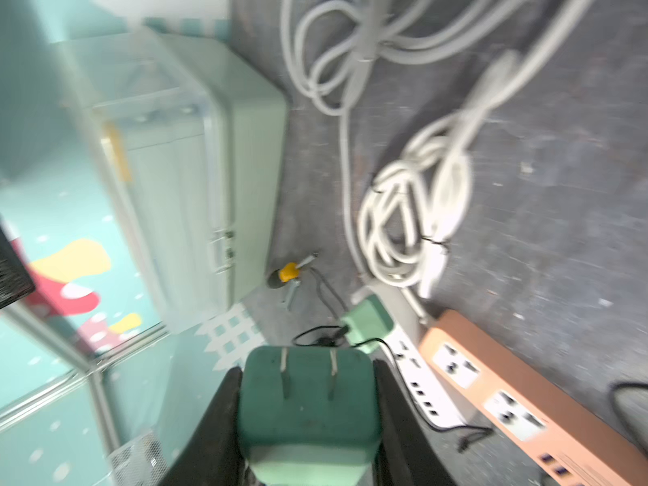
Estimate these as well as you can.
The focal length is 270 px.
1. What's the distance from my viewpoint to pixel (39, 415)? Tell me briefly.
It's 630 millimetres away.
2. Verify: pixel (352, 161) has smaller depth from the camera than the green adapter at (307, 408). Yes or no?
No
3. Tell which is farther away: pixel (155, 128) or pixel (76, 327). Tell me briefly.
Pixel (76, 327) sits farther back.
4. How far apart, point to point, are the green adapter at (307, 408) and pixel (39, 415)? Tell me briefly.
They're about 966 millimetres apart.
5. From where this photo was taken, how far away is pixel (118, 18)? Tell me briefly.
Its depth is about 317 millimetres.
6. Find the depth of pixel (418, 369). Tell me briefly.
Roughly 304 millimetres.
